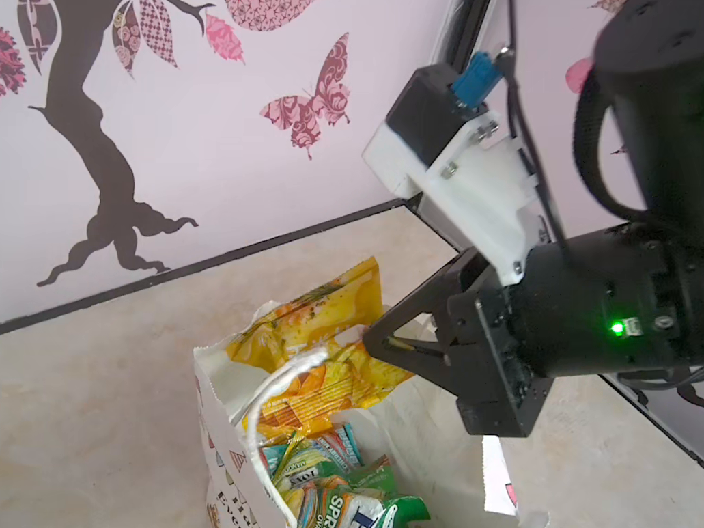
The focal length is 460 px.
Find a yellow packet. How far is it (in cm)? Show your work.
Pixel: (338, 305)
Edges: (239, 361), (380, 285)
Size in the image = sqrt((380 - 239)^2 + (361 - 285)^2) = 160 px
Physical size ≈ 11.4 cm
Depth = focal length * physical size / size in the image = 460 * 11.4 / 160 = 32.8 cm
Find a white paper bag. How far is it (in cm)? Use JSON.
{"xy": [447, 464], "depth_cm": 35.7}
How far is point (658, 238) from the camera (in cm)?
16.9
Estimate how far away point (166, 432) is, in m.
0.569
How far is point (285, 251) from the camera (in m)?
0.822
